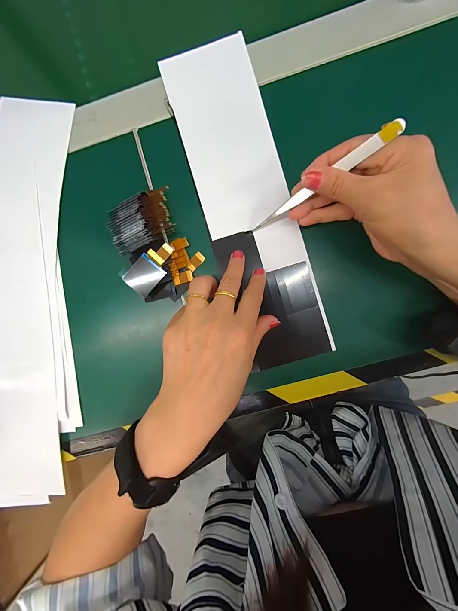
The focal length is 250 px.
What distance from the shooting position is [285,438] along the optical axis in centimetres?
33.0

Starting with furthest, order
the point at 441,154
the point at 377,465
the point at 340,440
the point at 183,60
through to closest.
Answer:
the point at 441,154, the point at 340,440, the point at 377,465, the point at 183,60

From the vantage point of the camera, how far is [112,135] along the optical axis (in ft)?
0.843

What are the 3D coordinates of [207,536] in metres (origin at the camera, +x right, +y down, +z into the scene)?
(-0.020, 0.209, 0.231)

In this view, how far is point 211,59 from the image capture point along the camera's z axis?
24.4 cm

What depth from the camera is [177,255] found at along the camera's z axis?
244 mm

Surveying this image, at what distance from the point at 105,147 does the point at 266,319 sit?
0.238m

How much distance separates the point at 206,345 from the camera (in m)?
0.189

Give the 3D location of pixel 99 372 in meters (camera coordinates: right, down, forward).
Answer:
(-0.142, 0.073, 0.279)

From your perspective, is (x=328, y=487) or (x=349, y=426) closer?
(x=328, y=487)

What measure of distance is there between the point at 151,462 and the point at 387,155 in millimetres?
271

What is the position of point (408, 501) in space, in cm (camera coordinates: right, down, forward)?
(14.6, 16.0, 20.8)

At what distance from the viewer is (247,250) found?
0.249 meters

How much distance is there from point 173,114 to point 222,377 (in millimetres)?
253

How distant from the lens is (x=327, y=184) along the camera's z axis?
188mm

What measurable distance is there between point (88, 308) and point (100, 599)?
0.241 metres

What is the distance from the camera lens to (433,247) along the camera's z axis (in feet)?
0.564

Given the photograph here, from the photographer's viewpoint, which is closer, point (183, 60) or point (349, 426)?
point (183, 60)

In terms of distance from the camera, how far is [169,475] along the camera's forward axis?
0.609 ft

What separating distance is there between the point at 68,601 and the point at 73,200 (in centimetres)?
33.5

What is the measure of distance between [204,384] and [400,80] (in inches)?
50.28

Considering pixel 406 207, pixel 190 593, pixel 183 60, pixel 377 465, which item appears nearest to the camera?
pixel 406 207

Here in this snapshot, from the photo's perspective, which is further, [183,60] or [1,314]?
[1,314]
